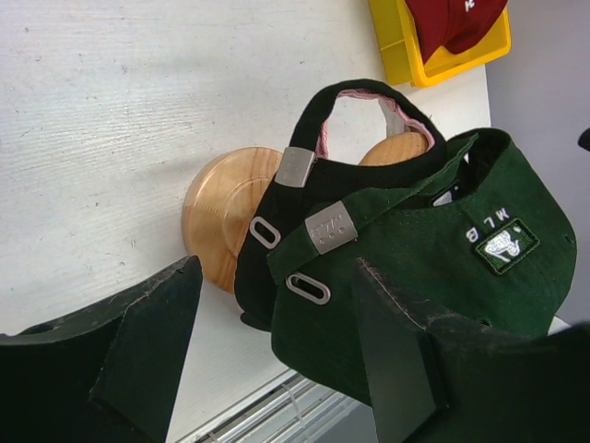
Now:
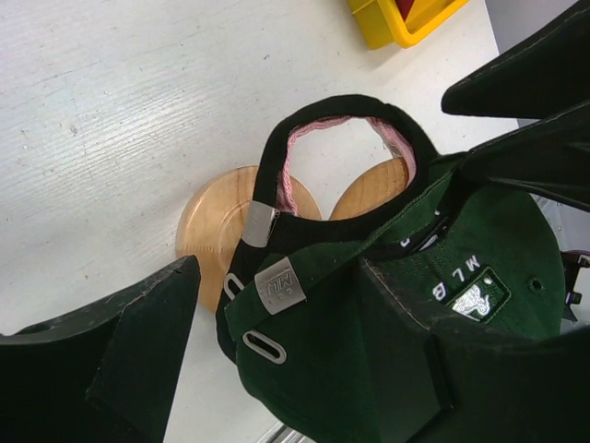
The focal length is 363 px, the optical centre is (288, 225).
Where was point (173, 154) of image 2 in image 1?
[204, 118]
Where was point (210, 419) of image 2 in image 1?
hidden
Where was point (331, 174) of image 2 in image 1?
hidden
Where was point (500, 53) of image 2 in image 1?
[491, 122]
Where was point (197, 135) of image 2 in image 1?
[229, 108]
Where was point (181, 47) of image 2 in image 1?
[234, 30]
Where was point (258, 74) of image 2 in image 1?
[292, 74]
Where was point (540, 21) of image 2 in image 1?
[527, 105]
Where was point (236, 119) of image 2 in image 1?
[265, 106]
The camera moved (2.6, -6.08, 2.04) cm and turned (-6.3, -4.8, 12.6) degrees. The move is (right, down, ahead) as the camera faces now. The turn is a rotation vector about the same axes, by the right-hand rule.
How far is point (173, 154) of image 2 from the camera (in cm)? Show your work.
Match in image 1: (204, 118)
Lens distortion: small
Without the rotation = (204, 118) rotated by (6.3, 4.8, -12.6) degrees = (207, 94)
Shift in y = 94 − 154 = -60 px
Pixels from centre = 94 − 225 = -131 px
Depth = (focal length × move down − pixels from centre × move ahead) / shift = (363 × (-6.08) − (-131) × 2.04) / (-60) = (-2207.04 − (-267.24)) / (-60) = -1939.8 / (-60) = 32.3 cm
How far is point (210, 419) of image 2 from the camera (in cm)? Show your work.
Match in image 1: hidden, so can't triangulate
Estimated depth ≈ 35.4 cm
